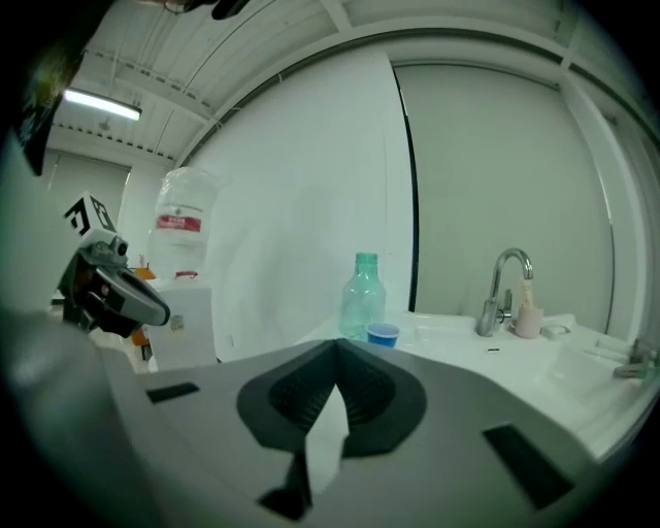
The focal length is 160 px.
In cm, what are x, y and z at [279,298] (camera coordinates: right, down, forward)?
(-25.4, 17.9, 72.3)

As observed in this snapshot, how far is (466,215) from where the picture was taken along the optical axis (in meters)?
0.512

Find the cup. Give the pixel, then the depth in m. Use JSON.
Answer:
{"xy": [383, 333], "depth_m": 0.295}

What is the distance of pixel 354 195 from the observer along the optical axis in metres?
0.583

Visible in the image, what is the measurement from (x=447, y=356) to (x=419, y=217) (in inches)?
20.64

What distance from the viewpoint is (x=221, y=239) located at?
1.012 m

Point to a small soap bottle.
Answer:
(528,308)

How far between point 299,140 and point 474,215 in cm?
94.1

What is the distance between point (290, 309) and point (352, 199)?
0.555m

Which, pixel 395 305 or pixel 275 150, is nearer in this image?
pixel 395 305

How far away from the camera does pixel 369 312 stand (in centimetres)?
39.5

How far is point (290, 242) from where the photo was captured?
0.709 metres

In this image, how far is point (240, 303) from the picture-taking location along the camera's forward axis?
86.6 cm

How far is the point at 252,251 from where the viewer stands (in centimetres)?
83.2

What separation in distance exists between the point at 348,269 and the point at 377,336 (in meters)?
0.329

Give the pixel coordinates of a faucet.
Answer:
[488, 318]

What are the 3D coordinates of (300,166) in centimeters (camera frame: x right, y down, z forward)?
(-16.2, -48.6, 71.2)

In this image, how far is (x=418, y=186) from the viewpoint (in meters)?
0.596

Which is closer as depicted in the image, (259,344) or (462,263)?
(462,263)

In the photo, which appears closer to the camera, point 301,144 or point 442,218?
point 442,218
